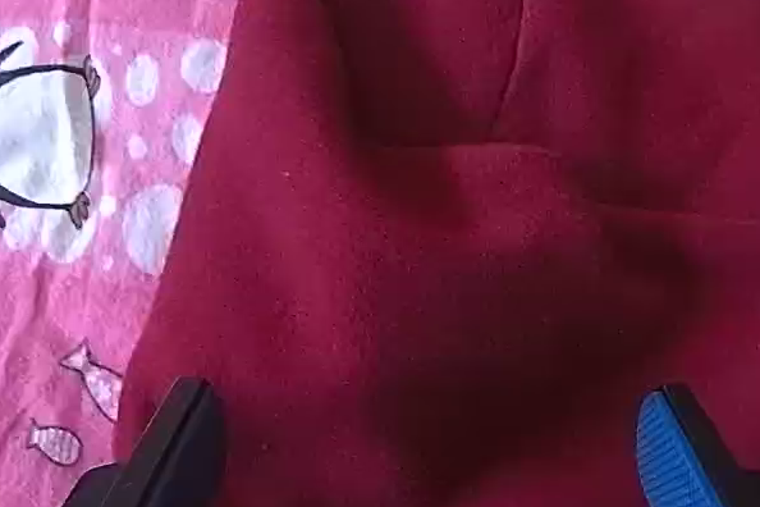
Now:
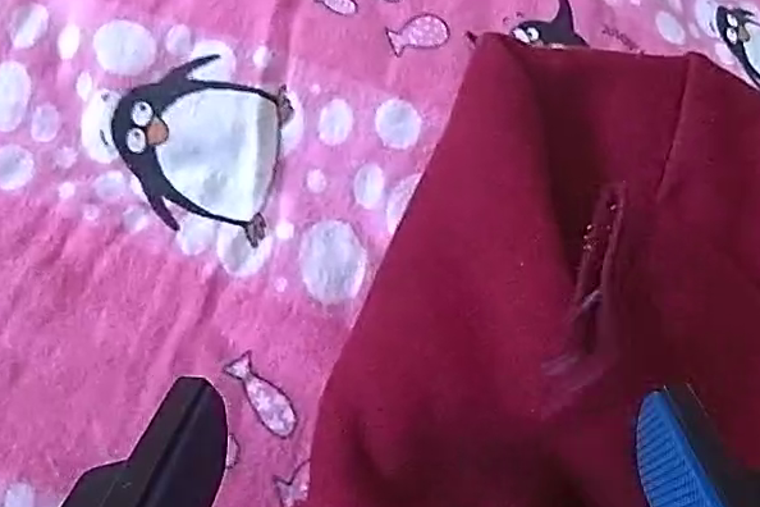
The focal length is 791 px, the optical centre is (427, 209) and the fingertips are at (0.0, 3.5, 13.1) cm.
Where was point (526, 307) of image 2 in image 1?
[319, 238]
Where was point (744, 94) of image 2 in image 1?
out of view
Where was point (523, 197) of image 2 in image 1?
[307, 112]
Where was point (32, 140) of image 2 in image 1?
out of view
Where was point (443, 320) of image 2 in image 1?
[227, 269]
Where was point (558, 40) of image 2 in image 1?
out of view
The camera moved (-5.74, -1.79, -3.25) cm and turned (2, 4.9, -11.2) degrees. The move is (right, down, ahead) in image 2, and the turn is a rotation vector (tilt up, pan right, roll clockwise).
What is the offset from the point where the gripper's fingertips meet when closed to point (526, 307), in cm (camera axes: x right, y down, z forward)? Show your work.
In image 1: (319, 238)
Lens distortion: small
Without the rotation = (319, 238) rotated by (-2, -4.9, 11.2) degrees = (243, 238)
Disparity in x = 243 − 526 = -283 px
Pixels from centre = 243 − 427 = -184 px
Depth = (focal length × move right − pixels from centre × move ahead) ÷ disparity = (791 × (-5.74) − (-184) × (-3.25)) ÷ (-283) = (-4540.34 − 598) ÷ (-283) = -5138.34 ÷ (-283) = 18.2 cm
Right of the camera = (x − centre x) × depth ÷ focal length = (526 − 427) × 18.2 ÷ 791 = 2.3 cm
Down from the camera = (y − centre y) × depth ÷ focal length = (307 − 209) × 18.2 ÷ 791 = 2.3 cm
Offset = (right, down, depth) − fingertips = (2.3, 2.3, 18.2) − (0.0, 3.5, 13.1) = (2.3, -1.2, 5.1) cm
Is that point where the fingertips would close? no
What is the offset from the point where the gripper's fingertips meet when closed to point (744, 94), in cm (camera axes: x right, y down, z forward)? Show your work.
In image 1: out of view, so can't triangulate
Depth ≈ 24.3 cm
Right of the camera ≈ 10.4 cm
Down from the camera ≈ -3.8 cm
Offset = (right, down, depth) − fingertips = (10.4, -3.8, 24.3) − (0.0, 3.5, 13.1) = (10.4, -7.3, 11.2) cm
Is that point where the fingertips would close? no
